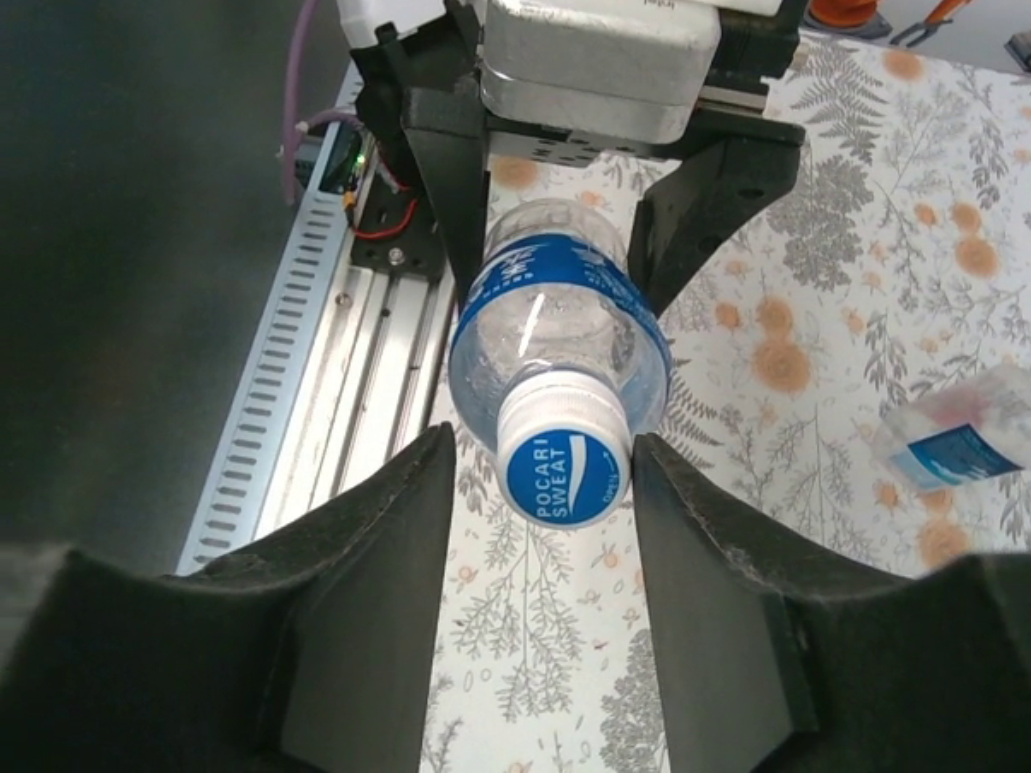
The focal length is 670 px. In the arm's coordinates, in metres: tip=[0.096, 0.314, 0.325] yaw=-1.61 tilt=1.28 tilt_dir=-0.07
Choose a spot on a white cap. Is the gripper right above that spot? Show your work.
White cap: at (565, 447)
Going straight down, the gripper lands at: (542, 446)
Offset right in the image ≈ 0.004 m
Offset up in the image ≈ -0.003 m
Image right, in the arm's axes = (cos(yaw), sin(yaw)) = (cos(-1.61), sin(-1.61)) = (-0.039, -0.999)
Image up, in the arm's axes = (-sin(yaw), cos(yaw)) = (0.999, -0.039)
Move = offset right × image right + offset up × image up = 0.004 × (-0.039, -0.999) + (-0.003) × (0.999, -0.039) = (-0.003, -0.004) m
Goal = tip + move = (0.096, 0.314) + (-0.003, -0.004) = (0.093, 0.310) m
Distance to move = √((-0.003)² + (-0.004)²) = 0.005 m
Lined up (within 0.02 m)? 0.005 < 0.02, so yes
